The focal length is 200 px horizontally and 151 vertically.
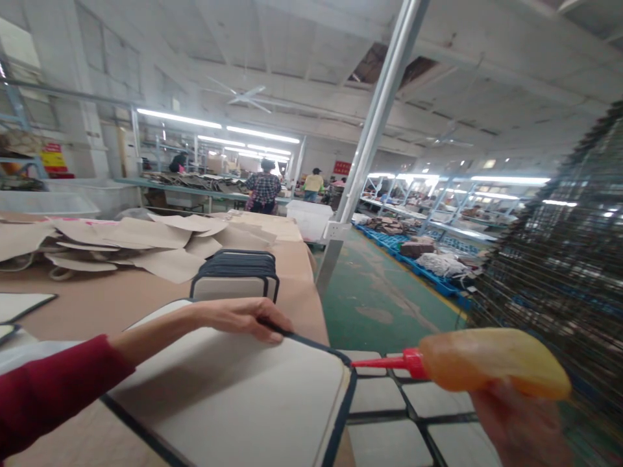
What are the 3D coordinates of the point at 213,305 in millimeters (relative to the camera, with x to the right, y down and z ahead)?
(-109, 107, 227)

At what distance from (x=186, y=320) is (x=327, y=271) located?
646mm

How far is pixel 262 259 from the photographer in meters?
0.521

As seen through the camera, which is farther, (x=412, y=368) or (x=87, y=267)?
(x=87, y=267)

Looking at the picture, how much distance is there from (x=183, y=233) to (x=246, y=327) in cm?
88.9

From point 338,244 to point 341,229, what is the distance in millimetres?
88

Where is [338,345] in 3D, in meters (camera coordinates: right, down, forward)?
(0.181, 1.008, 1.352)

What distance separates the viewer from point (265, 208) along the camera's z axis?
3187 mm

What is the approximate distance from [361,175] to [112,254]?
40.53 inches

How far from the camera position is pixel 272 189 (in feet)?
9.758

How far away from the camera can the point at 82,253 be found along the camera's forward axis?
0.766 m

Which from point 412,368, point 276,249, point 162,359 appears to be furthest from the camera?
point 276,249

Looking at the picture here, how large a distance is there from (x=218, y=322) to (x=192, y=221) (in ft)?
3.117

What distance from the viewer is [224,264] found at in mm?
452

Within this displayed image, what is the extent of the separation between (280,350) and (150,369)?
150mm

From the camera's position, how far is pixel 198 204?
410.5cm

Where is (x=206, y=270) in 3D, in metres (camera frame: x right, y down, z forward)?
(-0.221, 0.103, 0.429)

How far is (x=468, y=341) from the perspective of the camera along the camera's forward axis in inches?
7.19

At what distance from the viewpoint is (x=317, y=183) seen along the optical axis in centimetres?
610.3

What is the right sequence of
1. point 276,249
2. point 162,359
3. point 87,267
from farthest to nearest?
point 276,249, point 87,267, point 162,359

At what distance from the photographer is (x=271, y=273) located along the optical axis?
460mm
